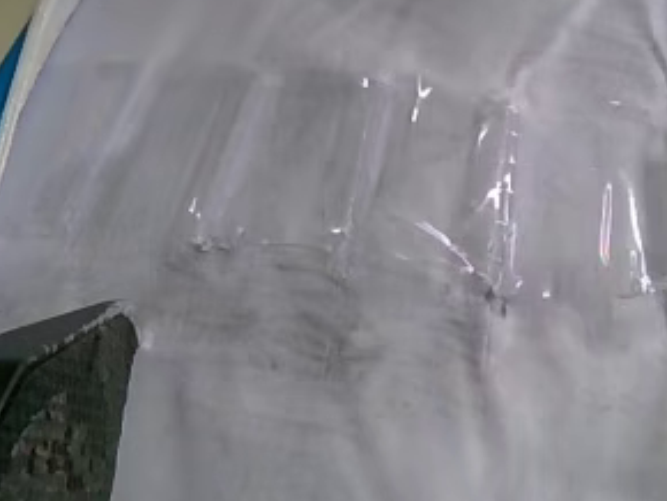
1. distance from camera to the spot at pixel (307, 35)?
13.4 centimeters
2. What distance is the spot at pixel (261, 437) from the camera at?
9.8 centimeters
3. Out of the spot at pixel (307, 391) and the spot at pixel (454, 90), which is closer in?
The spot at pixel (307, 391)
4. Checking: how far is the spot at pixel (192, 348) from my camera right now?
10.5 centimeters
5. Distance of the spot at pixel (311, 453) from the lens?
9.6 centimeters
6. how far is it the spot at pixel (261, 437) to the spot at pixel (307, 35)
6.3 centimeters
